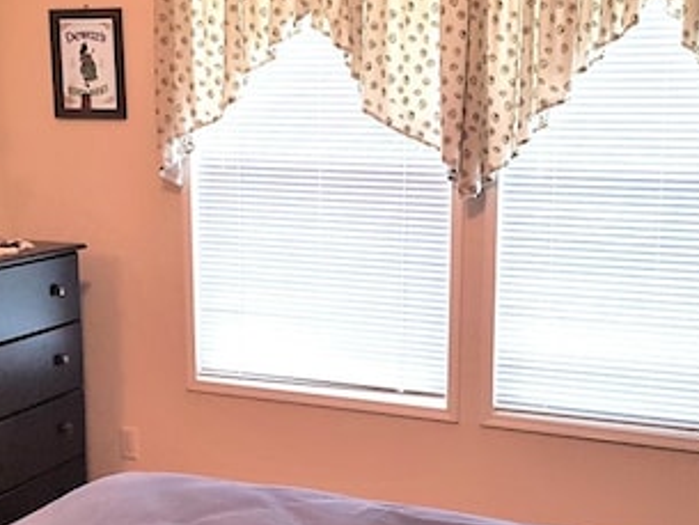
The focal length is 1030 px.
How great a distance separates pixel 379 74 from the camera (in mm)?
3288

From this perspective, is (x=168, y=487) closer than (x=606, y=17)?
Yes

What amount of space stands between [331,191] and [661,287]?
1.12 meters

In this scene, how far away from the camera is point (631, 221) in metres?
3.18

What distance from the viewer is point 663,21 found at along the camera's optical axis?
10.0 feet

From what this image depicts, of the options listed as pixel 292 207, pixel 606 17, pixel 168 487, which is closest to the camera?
pixel 168 487

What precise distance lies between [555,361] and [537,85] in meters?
0.88

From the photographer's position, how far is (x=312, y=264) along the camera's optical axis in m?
3.58

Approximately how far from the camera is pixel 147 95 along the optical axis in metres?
3.66

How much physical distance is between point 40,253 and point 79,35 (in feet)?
2.87

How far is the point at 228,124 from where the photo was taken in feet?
11.8

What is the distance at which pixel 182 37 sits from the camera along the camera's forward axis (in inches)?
138

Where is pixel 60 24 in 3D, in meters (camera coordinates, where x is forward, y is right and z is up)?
(3.73, -1.04, 0.86)

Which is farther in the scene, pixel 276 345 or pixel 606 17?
pixel 276 345

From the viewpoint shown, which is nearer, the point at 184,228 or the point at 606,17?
the point at 606,17

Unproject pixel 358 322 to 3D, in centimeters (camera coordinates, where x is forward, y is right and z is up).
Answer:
(355, 3, -21)

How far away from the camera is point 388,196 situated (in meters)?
3.44

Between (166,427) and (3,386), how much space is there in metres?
0.78

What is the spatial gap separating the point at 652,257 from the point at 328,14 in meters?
1.27

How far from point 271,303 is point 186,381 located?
45 cm

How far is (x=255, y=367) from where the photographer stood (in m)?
3.71

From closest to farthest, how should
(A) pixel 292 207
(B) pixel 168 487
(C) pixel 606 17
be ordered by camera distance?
(B) pixel 168 487
(C) pixel 606 17
(A) pixel 292 207

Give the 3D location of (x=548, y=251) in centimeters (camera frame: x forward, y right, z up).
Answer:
(328, 63, 3)
